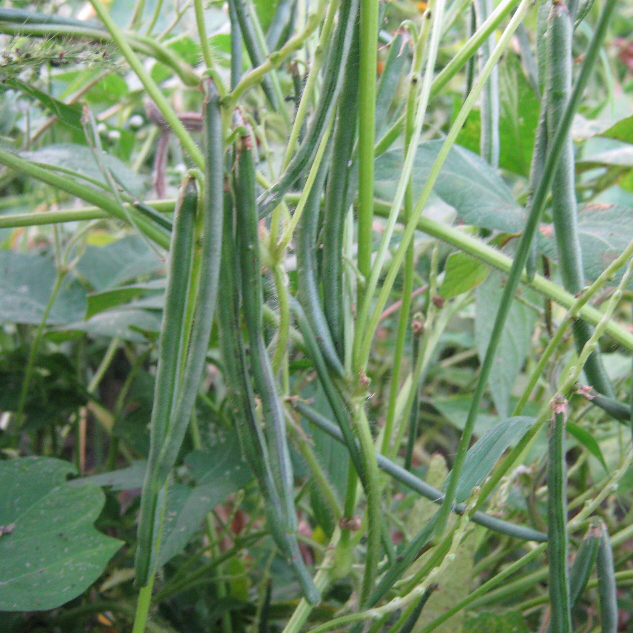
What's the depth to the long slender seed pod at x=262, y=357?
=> 184 mm
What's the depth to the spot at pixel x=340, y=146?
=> 192 mm
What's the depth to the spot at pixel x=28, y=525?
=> 240 mm
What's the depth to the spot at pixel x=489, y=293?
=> 270 mm
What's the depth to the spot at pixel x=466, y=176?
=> 243 mm
